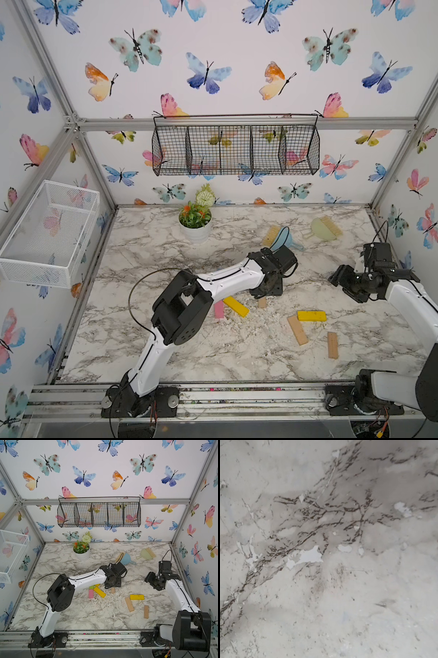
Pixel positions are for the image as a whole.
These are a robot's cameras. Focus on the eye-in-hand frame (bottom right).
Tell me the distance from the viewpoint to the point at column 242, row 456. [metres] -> Estimated at 0.207m.
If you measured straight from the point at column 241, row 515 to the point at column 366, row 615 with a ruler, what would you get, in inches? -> The distance is about 5.2in.
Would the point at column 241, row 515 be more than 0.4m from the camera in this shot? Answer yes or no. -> No
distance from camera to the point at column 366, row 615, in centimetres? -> 18.2cm, roughly.
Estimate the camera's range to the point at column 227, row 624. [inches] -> The depth is 9.1in.
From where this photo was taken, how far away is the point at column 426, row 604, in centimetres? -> Around 16.8cm.
